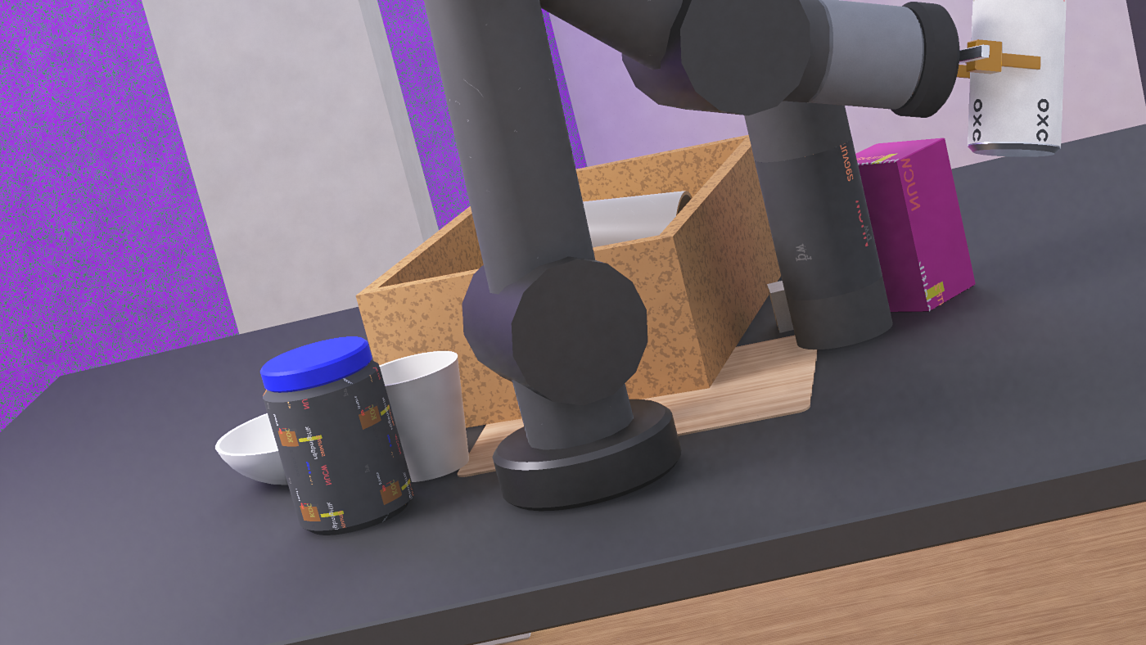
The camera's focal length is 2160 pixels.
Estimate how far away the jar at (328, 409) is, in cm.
153.8
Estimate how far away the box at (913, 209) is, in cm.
170.3
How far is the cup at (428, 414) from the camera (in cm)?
159.7
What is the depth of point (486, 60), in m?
1.382
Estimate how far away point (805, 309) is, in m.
1.650
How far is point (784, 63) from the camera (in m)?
1.443
